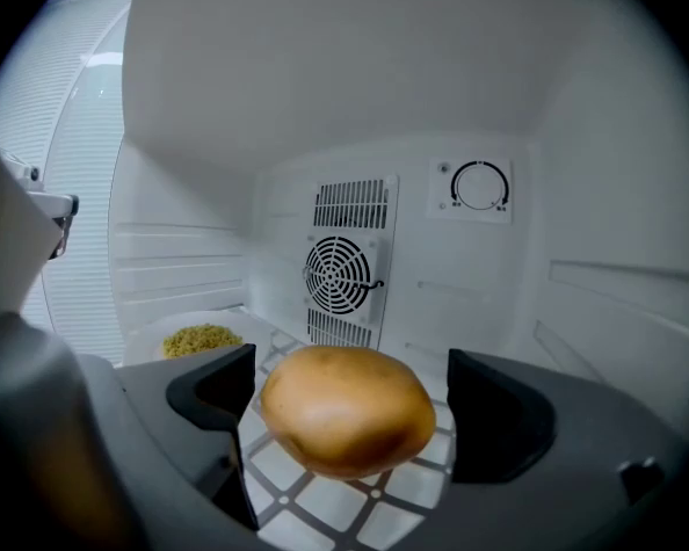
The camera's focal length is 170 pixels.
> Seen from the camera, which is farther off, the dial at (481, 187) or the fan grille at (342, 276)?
fan grille
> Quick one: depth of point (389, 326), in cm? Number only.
16.2
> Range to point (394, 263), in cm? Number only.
15.2
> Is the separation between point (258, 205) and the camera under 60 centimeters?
yes
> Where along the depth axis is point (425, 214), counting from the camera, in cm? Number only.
13.2
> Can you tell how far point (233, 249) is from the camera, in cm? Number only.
24.3
